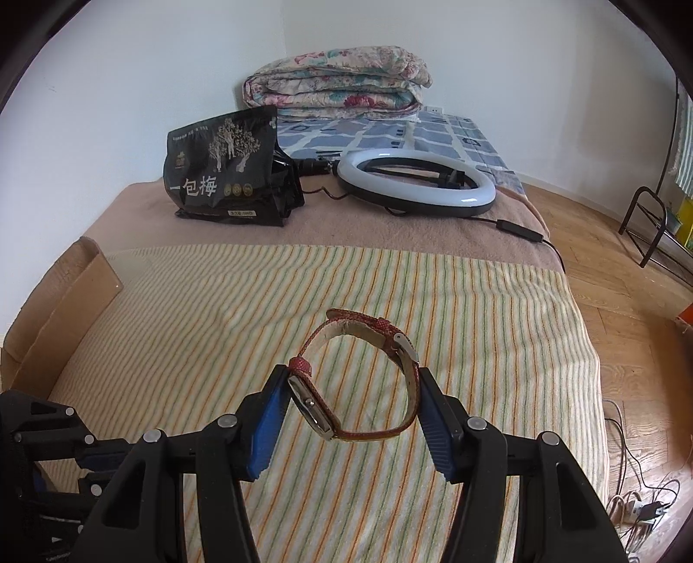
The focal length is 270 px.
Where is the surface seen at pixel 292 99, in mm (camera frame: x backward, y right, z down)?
(-817, -219, -793)

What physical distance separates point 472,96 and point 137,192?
149.5cm

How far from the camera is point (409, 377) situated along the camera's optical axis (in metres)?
0.11

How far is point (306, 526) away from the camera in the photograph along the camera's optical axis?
114 millimetres

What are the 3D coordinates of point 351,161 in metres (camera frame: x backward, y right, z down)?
(-0.378, 0.005, -0.218)

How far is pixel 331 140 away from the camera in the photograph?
2.094ft

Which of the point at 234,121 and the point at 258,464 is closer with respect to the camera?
the point at 258,464

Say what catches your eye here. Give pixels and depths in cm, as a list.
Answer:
- black snack bag (223,167): 29.3 cm
- red-strapped wristwatch (360,373): 18.2 cm

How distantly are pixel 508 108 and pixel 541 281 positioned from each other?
1.36 m

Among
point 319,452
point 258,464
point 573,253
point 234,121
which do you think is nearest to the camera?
point 258,464

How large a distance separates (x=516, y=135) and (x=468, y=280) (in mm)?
1430

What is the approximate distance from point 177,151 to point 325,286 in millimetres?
333

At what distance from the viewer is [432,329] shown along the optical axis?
0.658 feet

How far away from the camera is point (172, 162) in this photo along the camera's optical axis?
1.017 feet

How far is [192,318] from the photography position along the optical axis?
220mm

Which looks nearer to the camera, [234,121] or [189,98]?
[234,121]

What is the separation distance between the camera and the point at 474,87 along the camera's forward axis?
91.7 centimetres

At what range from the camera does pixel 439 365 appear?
0.591ft
